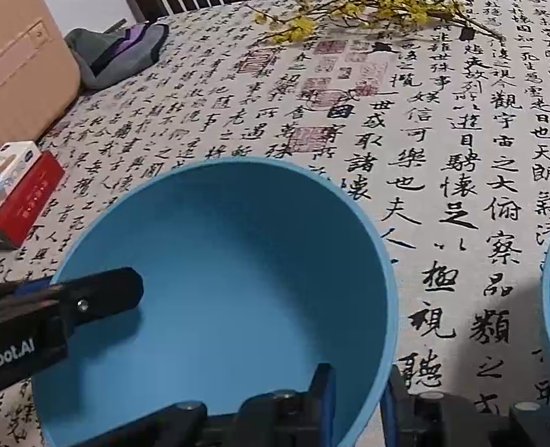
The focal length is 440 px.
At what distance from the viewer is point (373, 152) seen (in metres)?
0.35

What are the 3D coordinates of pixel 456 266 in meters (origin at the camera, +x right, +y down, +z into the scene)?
(0.112, 0.026, 0.259)

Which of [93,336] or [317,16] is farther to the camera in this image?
[317,16]

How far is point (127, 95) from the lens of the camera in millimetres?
559

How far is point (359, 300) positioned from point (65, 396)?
0.12 m

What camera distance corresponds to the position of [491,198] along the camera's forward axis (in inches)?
11.24

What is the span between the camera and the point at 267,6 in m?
0.65

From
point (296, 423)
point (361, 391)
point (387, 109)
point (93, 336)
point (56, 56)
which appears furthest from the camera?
point (56, 56)

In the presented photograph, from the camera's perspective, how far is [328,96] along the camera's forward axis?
420 mm

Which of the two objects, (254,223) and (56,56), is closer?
(254,223)

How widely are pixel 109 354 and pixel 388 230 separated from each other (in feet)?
0.63

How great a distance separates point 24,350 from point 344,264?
4.68 inches

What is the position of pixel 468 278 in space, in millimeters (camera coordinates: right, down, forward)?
(117, 32, 250)

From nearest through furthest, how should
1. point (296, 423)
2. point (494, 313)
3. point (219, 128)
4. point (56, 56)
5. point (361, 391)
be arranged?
point (296, 423)
point (361, 391)
point (494, 313)
point (219, 128)
point (56, 56)

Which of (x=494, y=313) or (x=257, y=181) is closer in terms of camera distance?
(x=257, y=181)

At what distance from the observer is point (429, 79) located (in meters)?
0.40

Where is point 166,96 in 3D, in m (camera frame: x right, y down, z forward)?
(-0.136, -0.154, 0.516)

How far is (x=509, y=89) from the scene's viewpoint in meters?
0.36

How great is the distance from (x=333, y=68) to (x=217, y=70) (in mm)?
151

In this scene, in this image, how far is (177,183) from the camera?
19.6 cm

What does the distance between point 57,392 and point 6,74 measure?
0.49 meters

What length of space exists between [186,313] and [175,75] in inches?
16.95

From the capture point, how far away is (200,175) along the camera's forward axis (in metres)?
0.19
